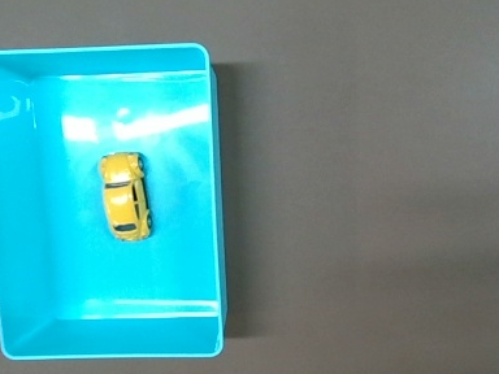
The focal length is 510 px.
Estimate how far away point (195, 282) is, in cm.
62.7
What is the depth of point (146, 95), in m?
0.589
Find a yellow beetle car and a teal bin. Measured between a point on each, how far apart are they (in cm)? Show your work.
Yellow beetle car: pixel (122, 169), depth ≈ 57.5 cm
Teal bin: pixel (82, 292), depth ≈ 63.0 cm
Offset across the image ≈ 16.4 cm
Depth offset = 63.0 − 57.5 = 5.5 cm
Total distance = √(offset across the image² + depth offset²) = √(16.4² + 5.5²) = 17.3 cm
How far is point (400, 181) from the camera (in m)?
0.604
